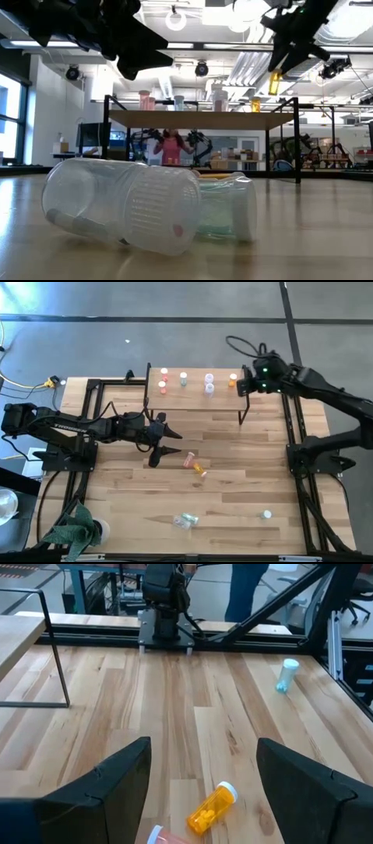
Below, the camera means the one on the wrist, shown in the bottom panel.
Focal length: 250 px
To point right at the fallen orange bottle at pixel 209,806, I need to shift 16 mm to the right and 150 mm down.
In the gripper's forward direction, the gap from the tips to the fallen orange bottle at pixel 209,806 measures 133 mm.
